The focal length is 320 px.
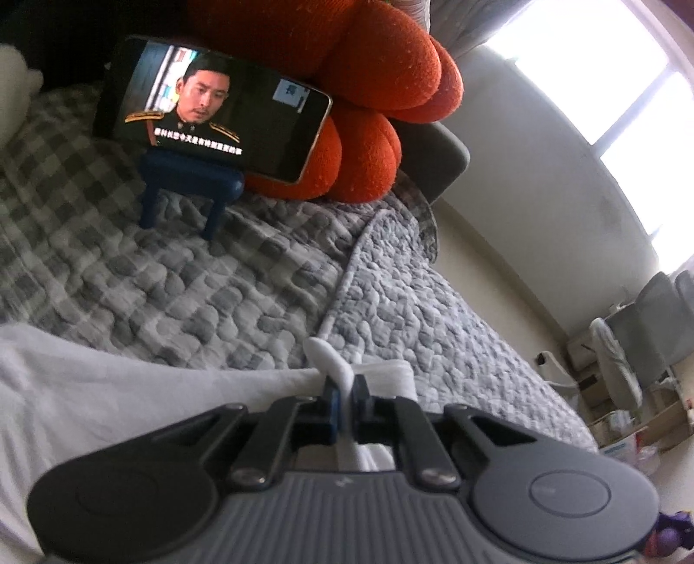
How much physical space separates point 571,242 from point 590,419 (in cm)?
115.8

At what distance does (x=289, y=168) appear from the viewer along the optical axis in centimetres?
22.6

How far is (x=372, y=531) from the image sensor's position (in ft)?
0.152

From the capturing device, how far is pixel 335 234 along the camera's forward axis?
0.321 metres

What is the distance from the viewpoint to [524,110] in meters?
1.456

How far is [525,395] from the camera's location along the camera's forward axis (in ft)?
1.186

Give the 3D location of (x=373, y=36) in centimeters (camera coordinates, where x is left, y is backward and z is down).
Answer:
(-2.6, -20.9, -23.2)

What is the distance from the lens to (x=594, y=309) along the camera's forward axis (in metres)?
1.896

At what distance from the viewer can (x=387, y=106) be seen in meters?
0.287

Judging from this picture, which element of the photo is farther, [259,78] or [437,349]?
[437,349]

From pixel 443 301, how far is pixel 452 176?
0.909 ft

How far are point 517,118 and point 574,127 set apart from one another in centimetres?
39.9

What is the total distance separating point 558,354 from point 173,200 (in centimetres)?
241.1

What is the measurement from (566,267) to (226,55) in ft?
7.675

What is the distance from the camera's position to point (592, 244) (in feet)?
5.535

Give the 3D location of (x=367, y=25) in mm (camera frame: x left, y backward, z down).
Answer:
(-21, -203, -242)

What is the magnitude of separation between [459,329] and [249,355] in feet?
0.742

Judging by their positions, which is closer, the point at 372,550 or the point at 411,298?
the point at 372,550

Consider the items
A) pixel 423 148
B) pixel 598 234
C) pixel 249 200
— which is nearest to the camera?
pixel 249 200

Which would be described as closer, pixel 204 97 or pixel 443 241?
pixel 204 97

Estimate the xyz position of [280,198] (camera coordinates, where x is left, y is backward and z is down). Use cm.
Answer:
(6.0, -29.5, -10.1)

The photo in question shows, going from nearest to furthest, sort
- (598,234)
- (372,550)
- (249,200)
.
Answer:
(372,550) < (249,200) < (598,234)

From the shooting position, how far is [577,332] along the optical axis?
2.030 meters
